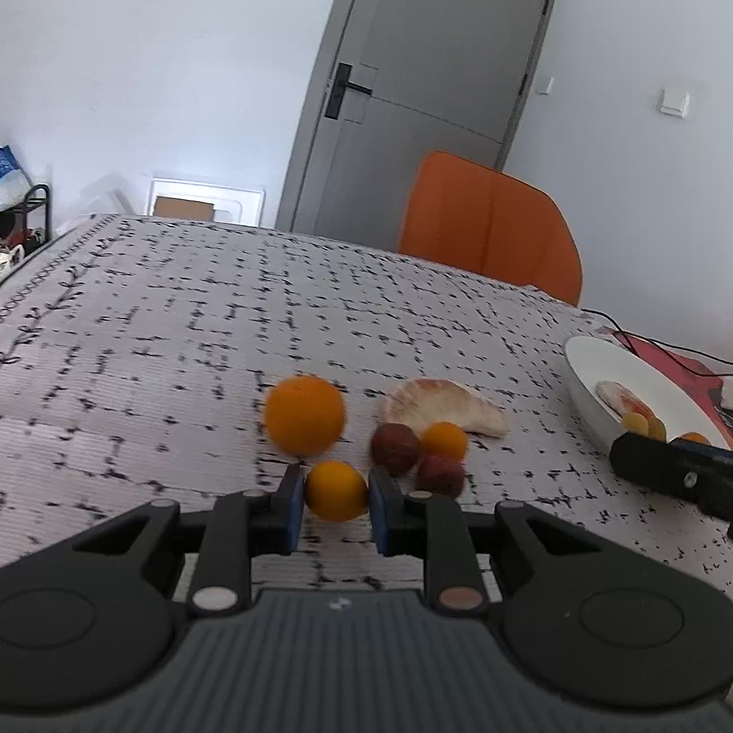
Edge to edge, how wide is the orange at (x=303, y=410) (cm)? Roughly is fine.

Approximately 4 cm.

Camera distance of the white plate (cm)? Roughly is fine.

The white plate sits about 34 cm away.

